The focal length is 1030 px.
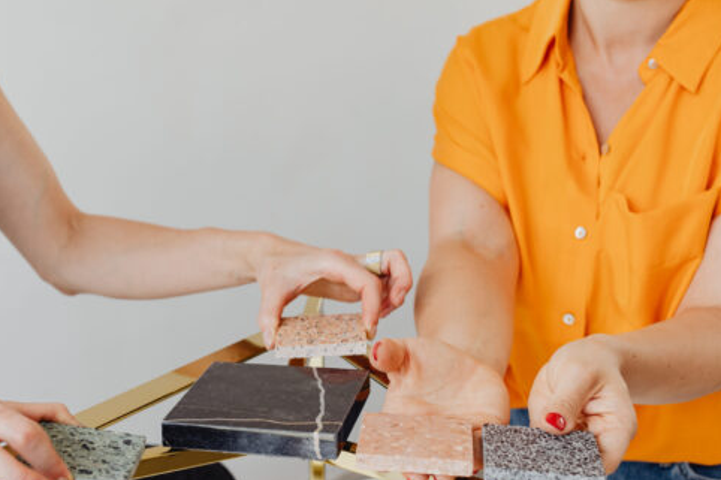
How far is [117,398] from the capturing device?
102cm

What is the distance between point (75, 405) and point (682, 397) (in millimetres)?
1754

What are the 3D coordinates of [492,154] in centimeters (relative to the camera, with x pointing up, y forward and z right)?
(12, 144, 18)

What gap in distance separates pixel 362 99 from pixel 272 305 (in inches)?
69.0

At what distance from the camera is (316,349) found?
1.10 metres

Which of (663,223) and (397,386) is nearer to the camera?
(397,386)

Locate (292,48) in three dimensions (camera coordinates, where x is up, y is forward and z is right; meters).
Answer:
(0.51, 2.73, -0.18)

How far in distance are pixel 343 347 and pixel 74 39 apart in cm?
158

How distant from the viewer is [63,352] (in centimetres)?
251

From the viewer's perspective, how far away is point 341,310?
286 centimetres

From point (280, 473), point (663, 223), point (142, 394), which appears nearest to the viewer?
point (142, 394)

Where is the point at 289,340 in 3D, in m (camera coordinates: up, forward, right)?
(-0.11, 1.12, -0.08)

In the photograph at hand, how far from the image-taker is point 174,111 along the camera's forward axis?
102 inches

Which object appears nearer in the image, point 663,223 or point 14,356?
point 663,223

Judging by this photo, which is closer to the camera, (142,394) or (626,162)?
(142,394)

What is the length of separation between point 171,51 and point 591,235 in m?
1.48

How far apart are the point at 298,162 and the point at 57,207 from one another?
1.46 m

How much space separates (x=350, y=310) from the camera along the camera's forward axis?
9.57 ft

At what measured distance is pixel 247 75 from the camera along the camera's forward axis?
2.67 m

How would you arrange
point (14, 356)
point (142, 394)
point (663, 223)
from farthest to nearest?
point (14, 356) > point (663, 223) > point (142, 394)

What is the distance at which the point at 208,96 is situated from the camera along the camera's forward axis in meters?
2.62

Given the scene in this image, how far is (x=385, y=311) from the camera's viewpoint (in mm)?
1225

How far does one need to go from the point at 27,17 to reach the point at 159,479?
123 centimetres
